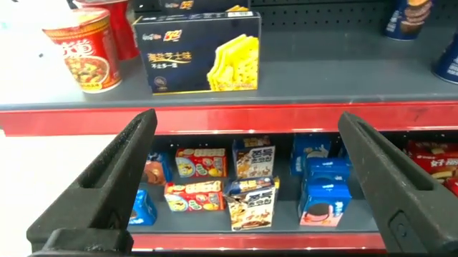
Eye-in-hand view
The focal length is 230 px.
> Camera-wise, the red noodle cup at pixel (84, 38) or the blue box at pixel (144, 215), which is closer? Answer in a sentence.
Comparing the red noodle cup at pixel (84, 38) with the blue box at pixel (144, 215), the nearer to the camera is the red noodle cup.
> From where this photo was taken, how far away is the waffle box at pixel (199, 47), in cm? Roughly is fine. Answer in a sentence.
The depth of the waffle box at pixel (199, 47) is 31 centimeters.
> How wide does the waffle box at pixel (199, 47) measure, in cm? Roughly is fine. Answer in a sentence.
The estimated width of the waffle box at pixel (199, 47) is 10 centimeters.
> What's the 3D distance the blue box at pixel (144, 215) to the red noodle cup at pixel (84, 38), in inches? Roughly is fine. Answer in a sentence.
The actual distance between the blue box at pixel (144, 215) and the red noodle cup at pixel (84, 38) is close to 18 inches.
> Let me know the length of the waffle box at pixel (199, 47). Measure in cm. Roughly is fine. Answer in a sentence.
The longest side of the waffle box at pixel (199, 47) is approximately 16 centimeters.
